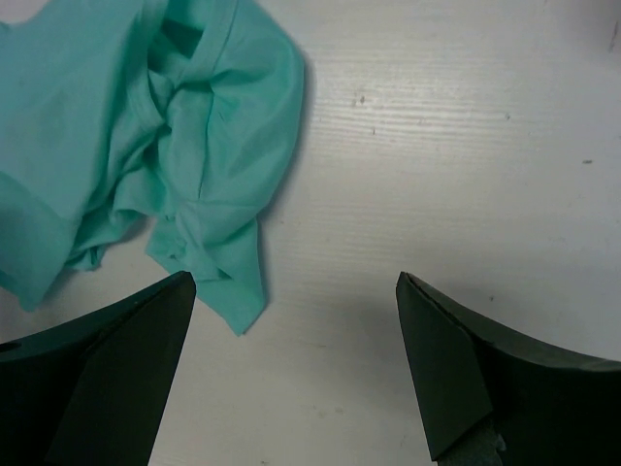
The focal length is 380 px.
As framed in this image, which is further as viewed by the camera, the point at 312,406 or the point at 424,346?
the point at 312,406

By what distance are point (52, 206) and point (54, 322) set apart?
141mm

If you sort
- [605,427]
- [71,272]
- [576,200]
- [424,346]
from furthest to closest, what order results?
1. [71,272]
2. [576,200]
3. [424,346]
4. [605,427]

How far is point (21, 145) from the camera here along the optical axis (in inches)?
10.70

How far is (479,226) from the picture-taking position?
0.241m

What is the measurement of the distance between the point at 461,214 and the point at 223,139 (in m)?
0.164

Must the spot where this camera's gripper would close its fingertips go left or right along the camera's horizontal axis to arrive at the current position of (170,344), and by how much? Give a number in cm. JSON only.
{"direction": "left", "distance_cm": 4.0}

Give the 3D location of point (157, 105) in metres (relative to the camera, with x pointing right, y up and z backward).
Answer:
(-0.105, 0.092, -0.260)

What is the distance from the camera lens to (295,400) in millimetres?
298

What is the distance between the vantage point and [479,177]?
0.238 meters

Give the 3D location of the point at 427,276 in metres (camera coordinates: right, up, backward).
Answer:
(0.078, -0.025, -0.255)

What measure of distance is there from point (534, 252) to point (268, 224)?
0.586 ft

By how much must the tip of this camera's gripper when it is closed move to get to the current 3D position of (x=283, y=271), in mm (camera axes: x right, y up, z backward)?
(-14, -8, -136)

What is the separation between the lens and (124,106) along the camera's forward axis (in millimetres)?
253

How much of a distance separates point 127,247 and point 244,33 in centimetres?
19.8

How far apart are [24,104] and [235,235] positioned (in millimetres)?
174

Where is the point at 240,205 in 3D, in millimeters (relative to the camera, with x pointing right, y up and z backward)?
(-47, 22, -252)

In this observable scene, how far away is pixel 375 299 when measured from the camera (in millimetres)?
268

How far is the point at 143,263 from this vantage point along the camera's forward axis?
323 mm

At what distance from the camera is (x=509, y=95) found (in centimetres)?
22.7

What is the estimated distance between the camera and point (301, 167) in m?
0.270

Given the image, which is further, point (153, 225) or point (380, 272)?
point (153, 225)

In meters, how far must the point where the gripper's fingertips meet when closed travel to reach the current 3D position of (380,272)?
0.127

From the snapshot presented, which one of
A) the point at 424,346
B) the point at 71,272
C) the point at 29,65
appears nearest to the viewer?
the point at 424,346

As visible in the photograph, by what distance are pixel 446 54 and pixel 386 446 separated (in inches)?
10.78

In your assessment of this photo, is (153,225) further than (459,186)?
Yes

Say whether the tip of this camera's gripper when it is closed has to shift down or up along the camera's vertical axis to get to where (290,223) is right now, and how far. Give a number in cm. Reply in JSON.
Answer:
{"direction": "up", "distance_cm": 2.8}
